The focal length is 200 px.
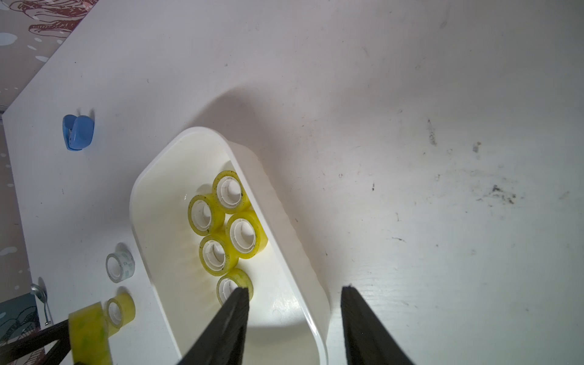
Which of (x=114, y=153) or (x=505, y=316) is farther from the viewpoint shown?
(x=114, y=153)

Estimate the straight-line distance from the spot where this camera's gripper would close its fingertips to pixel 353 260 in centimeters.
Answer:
13.0

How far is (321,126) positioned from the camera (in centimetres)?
21.3

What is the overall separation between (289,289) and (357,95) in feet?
0.678

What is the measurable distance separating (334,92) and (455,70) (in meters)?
0.100

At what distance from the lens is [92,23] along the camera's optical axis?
35.9cm

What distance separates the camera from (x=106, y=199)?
36.5cm

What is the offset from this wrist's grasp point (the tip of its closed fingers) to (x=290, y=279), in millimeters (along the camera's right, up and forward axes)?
(-1, -21, 65)

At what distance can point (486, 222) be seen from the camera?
0.165 metres

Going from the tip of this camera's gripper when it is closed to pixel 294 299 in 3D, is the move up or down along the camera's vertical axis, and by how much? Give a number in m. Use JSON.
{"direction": "down", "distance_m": 0.074}

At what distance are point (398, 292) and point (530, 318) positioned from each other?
0.091 meters

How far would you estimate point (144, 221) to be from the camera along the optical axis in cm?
24.4

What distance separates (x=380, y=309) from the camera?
0.650ft

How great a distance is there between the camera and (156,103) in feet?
1.002

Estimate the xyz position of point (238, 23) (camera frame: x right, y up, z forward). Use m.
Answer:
(-0.063, 0.177, 0.246)

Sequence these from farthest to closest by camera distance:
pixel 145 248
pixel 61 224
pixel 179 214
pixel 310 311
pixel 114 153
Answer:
pixel 61 224 > pixel 114 153 > pixel 179 214 > pixel 145 248 > pixel 310 311

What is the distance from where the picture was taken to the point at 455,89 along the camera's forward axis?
0.556 ft

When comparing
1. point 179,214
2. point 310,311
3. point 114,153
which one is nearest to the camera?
point 310,311

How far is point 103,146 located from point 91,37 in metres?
0.183

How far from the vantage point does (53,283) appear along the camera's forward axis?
0.454 m

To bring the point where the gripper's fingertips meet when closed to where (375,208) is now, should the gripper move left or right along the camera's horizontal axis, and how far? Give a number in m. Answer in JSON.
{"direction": "right", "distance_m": 0.080}

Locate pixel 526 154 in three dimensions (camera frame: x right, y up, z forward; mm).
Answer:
(179, 19, 155)

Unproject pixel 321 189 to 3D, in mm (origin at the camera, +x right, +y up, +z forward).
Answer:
(32, -8, 215)

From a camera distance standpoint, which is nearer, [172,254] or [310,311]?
[310,311]

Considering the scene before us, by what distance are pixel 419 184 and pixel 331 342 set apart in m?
0.176

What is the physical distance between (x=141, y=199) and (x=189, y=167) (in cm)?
6.3

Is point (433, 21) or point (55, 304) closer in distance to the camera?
point (433, 21)
